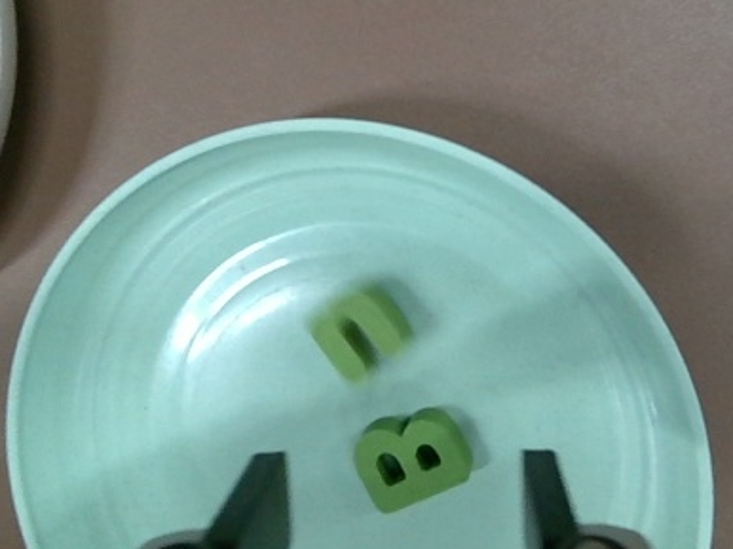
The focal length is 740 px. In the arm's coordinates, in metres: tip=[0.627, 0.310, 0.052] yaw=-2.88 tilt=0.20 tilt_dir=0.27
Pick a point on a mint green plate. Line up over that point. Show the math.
Mint green plate: pixel (164, 384)
Spot straight below the gripper: (443, 409)
Error right in the image: about -0.089 m
Error up in the image: about 0.001 m
Image right, in the arm's axes = (cos(yaw), sin(yaw)) = (cos(-2.88), sin(-2.88)) = (-0.966, -0.259)
Image up, in the arm's axes = (-sin(yaw), cos(yaw)) = (0.259, -0.966)
Move = error right * image right + error up * image up = -0.089 * (-0.966, -0.259) + 0.001 * (0.259, -0.966) = (0.086, 0.022) m
Target = tip + move = (0.627, 0.310) + (0.086, 0.022) = (0.713, 0.332) m
Length of the move = sqrt(0.086^2 + 0.022^2) = 0.089 m
Lined up before moving (within 0.02 m)? 0.089 >= 0.02, so no
